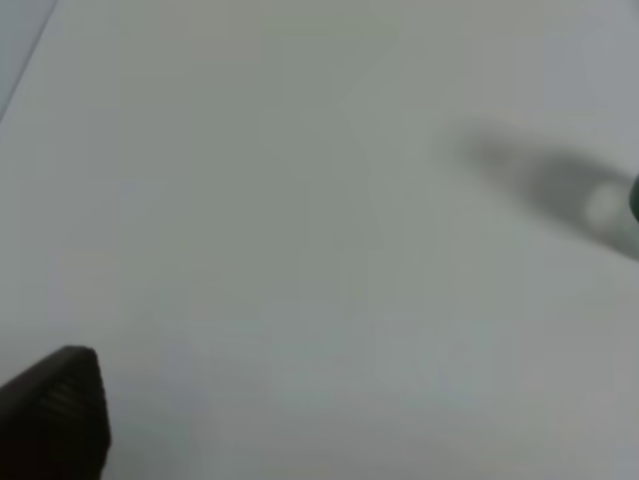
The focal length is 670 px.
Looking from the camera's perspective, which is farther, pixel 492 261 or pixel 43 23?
pixel 43 23

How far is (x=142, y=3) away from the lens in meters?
0.59

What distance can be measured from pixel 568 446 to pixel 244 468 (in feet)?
0.58

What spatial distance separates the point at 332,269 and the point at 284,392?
0.283 feet

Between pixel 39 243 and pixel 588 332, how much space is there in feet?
1.19

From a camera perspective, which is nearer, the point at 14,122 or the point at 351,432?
the point at 351,432

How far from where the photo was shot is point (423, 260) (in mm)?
436

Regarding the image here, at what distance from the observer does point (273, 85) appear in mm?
530

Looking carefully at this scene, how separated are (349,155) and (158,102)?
16.1 cm

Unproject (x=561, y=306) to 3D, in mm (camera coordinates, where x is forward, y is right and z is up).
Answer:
(412, 148, -41)

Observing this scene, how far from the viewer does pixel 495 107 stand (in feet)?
1.64

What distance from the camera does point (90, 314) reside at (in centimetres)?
43.4

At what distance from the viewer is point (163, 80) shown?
1.778 feet

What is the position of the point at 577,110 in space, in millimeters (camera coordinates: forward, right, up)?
(493, 190, 96)

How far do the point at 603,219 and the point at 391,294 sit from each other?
5.89 inches

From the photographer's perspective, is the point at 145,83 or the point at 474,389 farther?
the point at 145,83

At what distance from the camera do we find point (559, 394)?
38.4 centimetres

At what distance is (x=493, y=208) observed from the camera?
1.486ft

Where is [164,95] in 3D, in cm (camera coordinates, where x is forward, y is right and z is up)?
(53.3, -12.2, 11.4)

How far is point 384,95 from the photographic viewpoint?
51.6cm

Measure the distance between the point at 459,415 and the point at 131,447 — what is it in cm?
18.6
